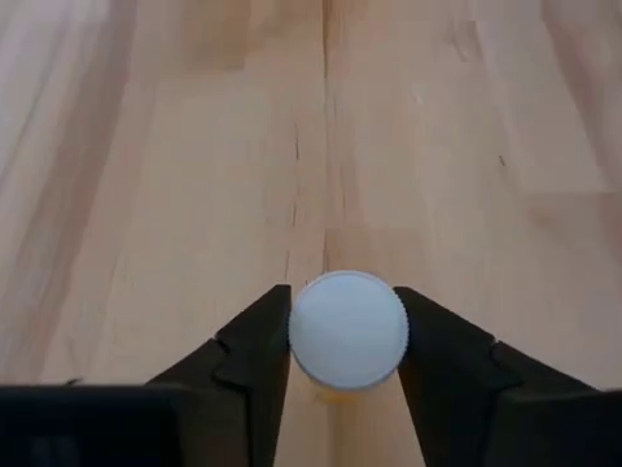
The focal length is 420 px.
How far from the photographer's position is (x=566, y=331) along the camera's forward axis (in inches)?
6.31

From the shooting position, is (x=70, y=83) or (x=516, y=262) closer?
(x=516, y=262)

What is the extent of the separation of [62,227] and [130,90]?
8.5 centimetres

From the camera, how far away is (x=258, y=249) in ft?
0.580

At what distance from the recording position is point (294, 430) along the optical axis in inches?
5.63

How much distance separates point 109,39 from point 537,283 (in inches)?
10.19

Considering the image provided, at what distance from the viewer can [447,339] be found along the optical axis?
0.075 meters

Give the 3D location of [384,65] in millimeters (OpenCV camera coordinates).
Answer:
(40, -92, 232)

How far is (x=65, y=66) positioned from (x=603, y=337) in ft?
0.955

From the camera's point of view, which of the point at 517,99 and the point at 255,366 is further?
the point at 517,99

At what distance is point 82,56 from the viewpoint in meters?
0.236

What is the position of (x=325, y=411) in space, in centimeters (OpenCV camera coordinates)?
(0.5, 6.3, 14.6)

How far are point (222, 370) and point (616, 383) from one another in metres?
0.156

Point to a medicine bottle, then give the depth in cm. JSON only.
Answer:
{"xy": [347, 330], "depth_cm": 9.3}

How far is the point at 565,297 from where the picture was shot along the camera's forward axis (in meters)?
0.167

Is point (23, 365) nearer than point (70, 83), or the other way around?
point (23, 365)

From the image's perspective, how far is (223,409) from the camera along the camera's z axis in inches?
1.97

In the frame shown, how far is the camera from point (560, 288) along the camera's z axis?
16.9 centimetres
